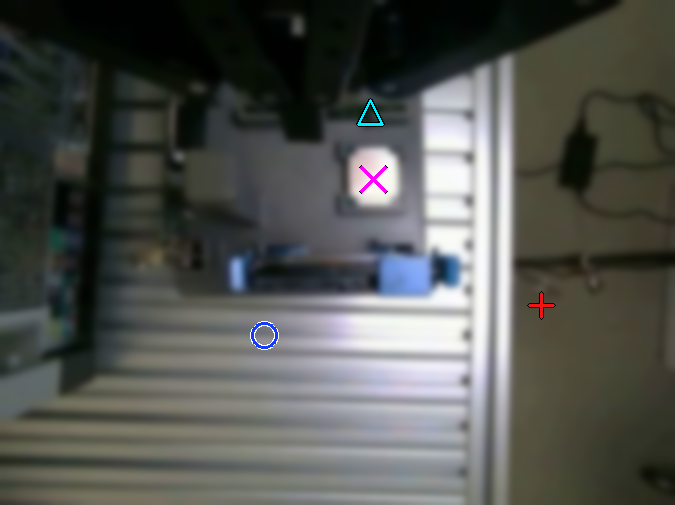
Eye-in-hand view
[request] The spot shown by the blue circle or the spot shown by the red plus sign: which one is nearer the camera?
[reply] spot shown by the blue circle
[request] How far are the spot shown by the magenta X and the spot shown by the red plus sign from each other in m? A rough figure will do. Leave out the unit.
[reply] 1.09
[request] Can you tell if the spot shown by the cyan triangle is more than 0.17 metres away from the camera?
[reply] Yes
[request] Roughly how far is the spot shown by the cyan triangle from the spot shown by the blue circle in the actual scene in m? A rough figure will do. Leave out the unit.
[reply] 0.21
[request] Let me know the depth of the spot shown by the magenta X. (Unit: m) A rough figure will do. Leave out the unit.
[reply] 0.35
